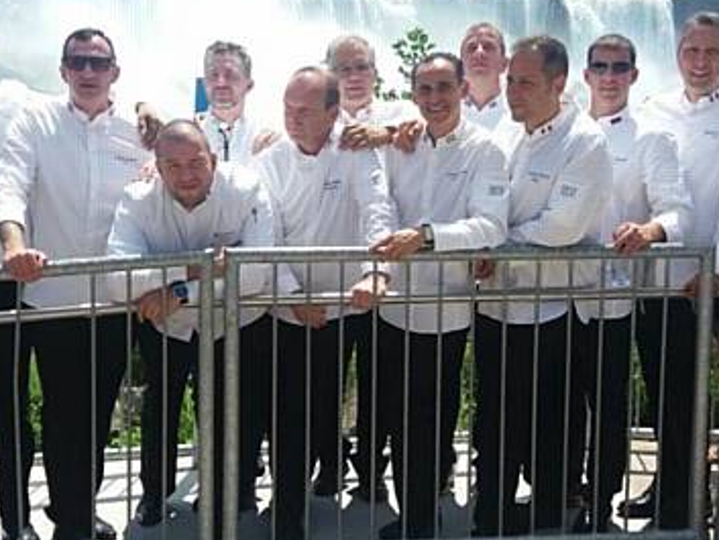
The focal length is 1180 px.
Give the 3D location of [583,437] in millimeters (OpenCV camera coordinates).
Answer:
(938, 700, 4944)

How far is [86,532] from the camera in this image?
4.73m

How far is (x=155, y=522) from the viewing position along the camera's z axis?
4.98m

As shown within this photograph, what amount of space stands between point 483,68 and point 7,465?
9.45ft

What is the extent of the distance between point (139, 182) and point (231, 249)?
57 centimetres

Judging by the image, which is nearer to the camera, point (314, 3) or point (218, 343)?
point (218, 343)

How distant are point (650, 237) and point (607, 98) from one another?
769 mm

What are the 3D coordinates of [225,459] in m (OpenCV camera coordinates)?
(-0.49, 0.69, 4.30)

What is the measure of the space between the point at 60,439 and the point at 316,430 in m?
1.12

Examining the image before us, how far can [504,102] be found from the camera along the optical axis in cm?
581

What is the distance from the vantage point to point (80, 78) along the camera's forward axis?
4.57 m

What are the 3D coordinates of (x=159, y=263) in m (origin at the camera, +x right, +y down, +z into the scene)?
(-0.70, -0.02, 4.12)

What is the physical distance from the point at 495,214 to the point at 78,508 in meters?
2.01

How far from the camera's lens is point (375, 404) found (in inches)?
186

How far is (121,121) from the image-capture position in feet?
15.4

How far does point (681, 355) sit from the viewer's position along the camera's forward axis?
4.77m

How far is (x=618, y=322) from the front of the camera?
4.73m

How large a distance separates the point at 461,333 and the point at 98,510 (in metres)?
1.88

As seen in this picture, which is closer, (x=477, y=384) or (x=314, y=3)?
(x=477, y=384)

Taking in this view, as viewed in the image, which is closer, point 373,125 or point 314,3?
point 373,125

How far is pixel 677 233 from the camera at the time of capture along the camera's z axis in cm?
460
